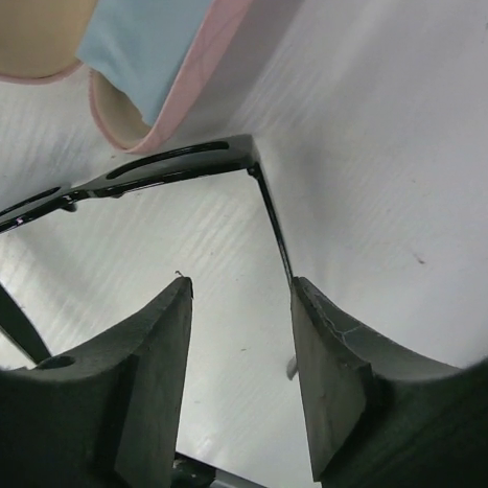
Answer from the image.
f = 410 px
**Does the light-blue cloth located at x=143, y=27 appear on the left or right relative to the tool tip?
1: left
2: right**
1

**Say the depth of the light-blue cloth.
1: 0.264 meters
2: 0.075 meters
3: 0.141 meters**
3

